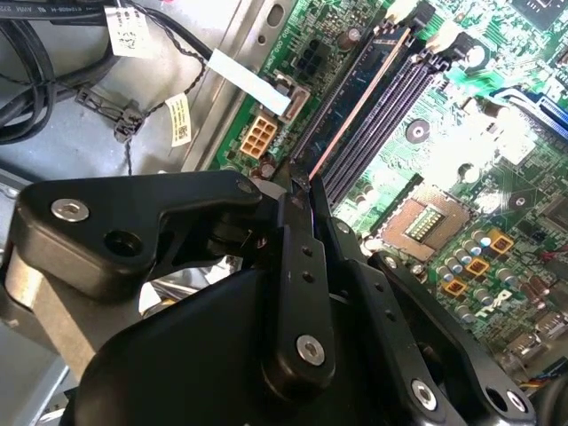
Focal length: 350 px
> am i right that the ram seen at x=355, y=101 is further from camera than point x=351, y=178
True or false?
False
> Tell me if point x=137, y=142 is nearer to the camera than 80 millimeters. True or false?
False
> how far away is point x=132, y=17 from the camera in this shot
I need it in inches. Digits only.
5.0
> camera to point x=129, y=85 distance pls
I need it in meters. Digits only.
0.174
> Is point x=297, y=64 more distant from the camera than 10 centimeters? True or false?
True
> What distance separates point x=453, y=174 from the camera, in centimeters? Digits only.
18.4
